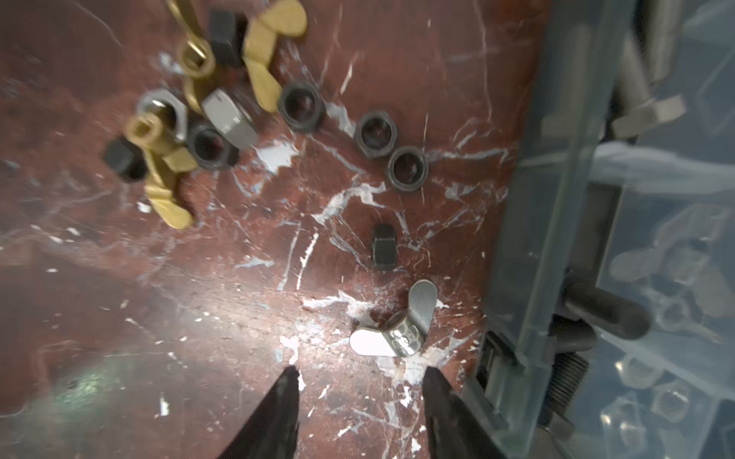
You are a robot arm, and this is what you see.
In this image, which is closer: the spot at pixel x=235, y=83 or the spot at pixel x=549, y=171? the spot at pixel x=549, y=171
If I'm looking through this camera, how far away is the spot at pixel x=416, y=297 in centimeters? Roughly is fine. 14 cm
Say the depth of the spot at pixel x=193, y=112. Report lengths in centimeters. Roughly is fine. 13 cm
Estimate the camera's range to the spot at pixel x=506, y=228. Report lengths in centimeters. Roughly is fine. 14 cm
